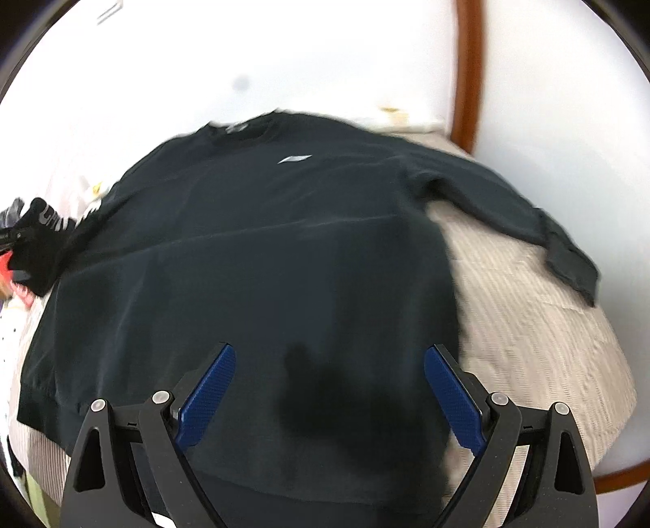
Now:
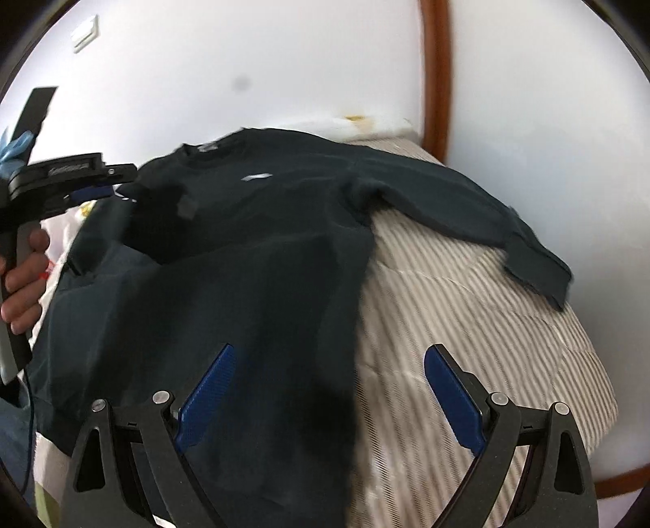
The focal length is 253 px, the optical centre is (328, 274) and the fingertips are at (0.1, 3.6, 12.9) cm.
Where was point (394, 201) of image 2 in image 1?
[448, 193]
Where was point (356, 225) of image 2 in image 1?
[418, 212]
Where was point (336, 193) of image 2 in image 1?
[389, 180]
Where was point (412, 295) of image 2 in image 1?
[469, 285]
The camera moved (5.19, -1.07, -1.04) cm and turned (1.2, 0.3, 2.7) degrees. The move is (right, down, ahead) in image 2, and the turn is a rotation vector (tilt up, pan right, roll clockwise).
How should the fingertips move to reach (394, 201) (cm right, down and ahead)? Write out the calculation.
Match in image 1: (448, 193)
Lens distortion: too large to triangulate
Estimated depth ≈ 26.4 cm
Right of the camera ≈ 7.3 cm
Down from the camera ≈ -8.0 cm
Offset = (right, down, depth) − fingertips = (7.3, -8.0, 26.4) − (0.1, 3.6, 12.9) = (7.2, -11.6, 13.5) cm
Between the fingers? no
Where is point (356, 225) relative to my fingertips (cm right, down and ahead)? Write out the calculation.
Match in image 1: (418, 212)
Lens distortion: too large to triangulate
Estimated depth ≈ 24.1 cm
Right of the camera ≈ 2.8 cm
Down from the camera ≈ -4.8 cm
Offset = (right, down, depth) − fingertips = (2.8, -4.8, 24.1) − (0.1, 3.6, 12.9) = (2.7, -8.4, 11.2) cm
Between the fingers? no
